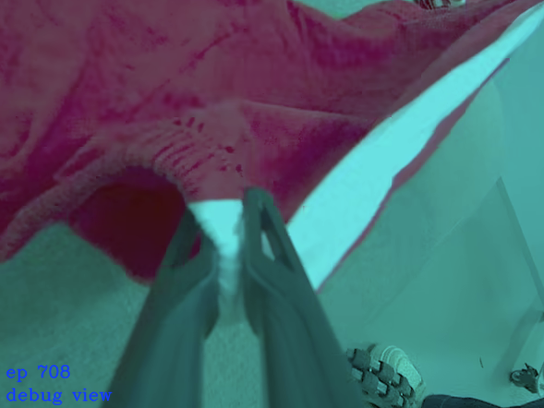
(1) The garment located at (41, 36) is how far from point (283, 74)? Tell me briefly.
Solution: Around 13.3 centimetres.
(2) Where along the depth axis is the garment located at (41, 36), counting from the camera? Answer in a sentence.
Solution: It's about 17.2 centimetres away.
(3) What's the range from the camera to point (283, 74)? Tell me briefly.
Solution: About 26.0 centimetres.
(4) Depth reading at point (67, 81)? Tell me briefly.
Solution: Depth: 17.6 centimetres.
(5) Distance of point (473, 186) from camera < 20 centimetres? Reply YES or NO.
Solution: NO
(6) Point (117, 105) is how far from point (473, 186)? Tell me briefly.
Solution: About 35.5 centimetres.
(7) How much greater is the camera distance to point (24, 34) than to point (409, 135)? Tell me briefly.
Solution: 2.5 centimetres behind.
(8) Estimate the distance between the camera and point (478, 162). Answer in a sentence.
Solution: It's roughly 45.3 centimetres from the lens.
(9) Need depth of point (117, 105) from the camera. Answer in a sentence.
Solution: Its depth is about 19.3 centimetres.
